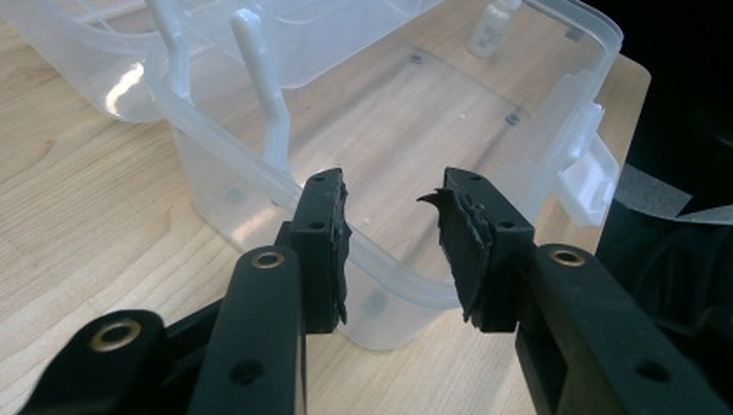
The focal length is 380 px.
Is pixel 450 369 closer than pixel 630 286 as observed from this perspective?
Yes

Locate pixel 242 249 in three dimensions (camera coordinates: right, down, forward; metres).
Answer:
(-0.078, 0.027, 0.237)

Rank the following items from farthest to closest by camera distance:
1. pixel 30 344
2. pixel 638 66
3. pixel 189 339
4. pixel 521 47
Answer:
pixel 638 66
pixel 521 47
pixel 30 344
pixel 189 339

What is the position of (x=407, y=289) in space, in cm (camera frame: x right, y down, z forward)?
(1.5, 3.0, 13.9)

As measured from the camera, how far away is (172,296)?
213 mm

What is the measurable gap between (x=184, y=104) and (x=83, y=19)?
0.857 ft

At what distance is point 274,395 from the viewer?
0.157ft

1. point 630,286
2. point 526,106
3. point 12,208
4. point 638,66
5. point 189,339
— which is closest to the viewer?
point 189,339

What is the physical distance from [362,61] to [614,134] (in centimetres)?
28.5

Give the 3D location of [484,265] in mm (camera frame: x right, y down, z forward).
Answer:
(27, 13, 84)

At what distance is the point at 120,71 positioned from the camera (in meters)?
0.206

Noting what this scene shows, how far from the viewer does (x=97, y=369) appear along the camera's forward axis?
2.05 inches

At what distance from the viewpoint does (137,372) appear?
0.052 m

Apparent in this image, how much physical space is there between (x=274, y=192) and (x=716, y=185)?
1.783ft

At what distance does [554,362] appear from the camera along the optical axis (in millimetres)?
71

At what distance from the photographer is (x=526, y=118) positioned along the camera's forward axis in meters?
0.387

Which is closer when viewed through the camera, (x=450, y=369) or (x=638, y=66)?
(x=450, y=369)

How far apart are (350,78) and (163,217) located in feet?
0.692

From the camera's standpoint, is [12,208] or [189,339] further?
[12,208]

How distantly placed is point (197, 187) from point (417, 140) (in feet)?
0.614

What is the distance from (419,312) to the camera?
17.5cm

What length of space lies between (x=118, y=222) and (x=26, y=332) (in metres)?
0.071

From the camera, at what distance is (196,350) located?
6.8 cm
